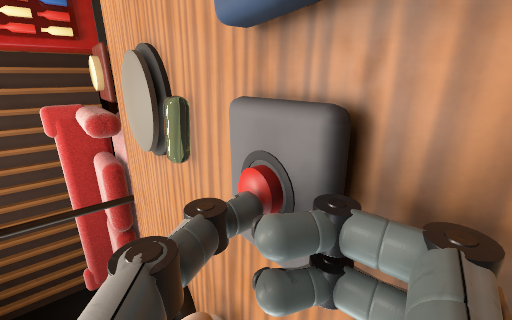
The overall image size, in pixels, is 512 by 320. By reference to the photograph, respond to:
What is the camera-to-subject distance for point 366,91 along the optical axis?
10.3 centimetres

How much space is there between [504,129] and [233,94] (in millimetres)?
141

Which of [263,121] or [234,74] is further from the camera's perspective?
[234,74]

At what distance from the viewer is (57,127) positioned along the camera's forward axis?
239.2 centimetres

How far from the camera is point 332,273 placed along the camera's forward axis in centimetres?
8.8

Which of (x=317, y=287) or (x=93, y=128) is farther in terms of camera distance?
(x=93, y=128)

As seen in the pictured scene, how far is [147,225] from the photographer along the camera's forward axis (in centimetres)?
50.0

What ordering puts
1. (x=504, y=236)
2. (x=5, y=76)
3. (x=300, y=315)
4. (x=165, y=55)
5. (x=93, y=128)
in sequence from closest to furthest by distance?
(x=504, y=236) < (x=300, y=315) < (x=165, y=55) < (x=93, y=128) < (x=5, y=76)

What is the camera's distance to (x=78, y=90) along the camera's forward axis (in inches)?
125.78

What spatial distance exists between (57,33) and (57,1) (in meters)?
0.256

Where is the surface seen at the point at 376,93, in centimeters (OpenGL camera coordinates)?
(4.7, 2.6, -10.0)

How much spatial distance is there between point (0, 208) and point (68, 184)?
1.258 m

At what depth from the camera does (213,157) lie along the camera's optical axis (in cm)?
22.1

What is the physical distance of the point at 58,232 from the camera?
134.88 inches

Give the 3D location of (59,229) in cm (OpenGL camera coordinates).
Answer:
(-264.4, -93.5, -342.4)

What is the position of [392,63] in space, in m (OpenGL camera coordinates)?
(0.050, 0.035, -0.094)

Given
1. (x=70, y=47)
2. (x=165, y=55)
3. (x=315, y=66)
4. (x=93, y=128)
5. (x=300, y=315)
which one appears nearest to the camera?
(x=315, y=66)

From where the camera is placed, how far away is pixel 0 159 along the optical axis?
2.975 metres

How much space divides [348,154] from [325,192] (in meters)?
0.021

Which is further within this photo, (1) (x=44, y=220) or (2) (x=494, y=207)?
(1) (x=44, y=220)

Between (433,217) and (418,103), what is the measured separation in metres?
0.042

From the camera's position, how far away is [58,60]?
308.5 cm

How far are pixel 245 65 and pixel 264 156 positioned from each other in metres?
0.065
